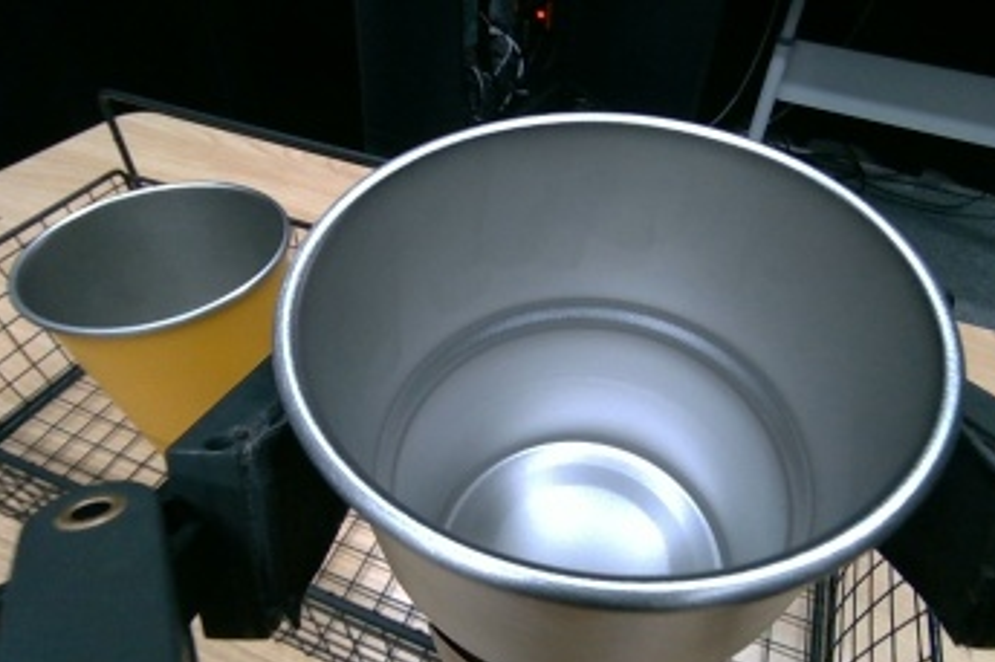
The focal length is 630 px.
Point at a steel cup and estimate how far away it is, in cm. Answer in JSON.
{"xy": [608, 359], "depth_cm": 12.2}
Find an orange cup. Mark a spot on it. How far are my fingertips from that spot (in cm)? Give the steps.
Where the fingertips would meet: pixel (589, 395), depth ≈ 11.2 cm
Orange cup: pixel (169, 339), depth ≈ 18.6 cm
Forward = object depth - fingertip depth = 18.6 - 11.2 = 7.4 cm
Right of the fingertips ≈ -11.9 cm
Down from the fingertips ≈ -1.1 cm
Total distance = √(forward² + right² + down²) = √(7.4² + (-11.9)² + (-1.1)²) = 14.1 cm
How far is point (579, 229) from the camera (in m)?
0.104
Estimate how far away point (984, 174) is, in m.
1.748
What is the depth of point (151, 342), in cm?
18.5
